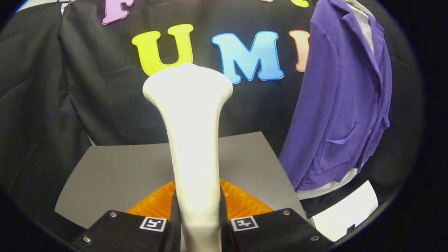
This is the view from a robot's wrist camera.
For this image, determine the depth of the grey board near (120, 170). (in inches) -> I'd say 11.5 in.
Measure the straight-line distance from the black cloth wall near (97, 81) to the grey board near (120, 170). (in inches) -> That's roughly 23.7 in.
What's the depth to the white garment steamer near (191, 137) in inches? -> 4.6 in or so.
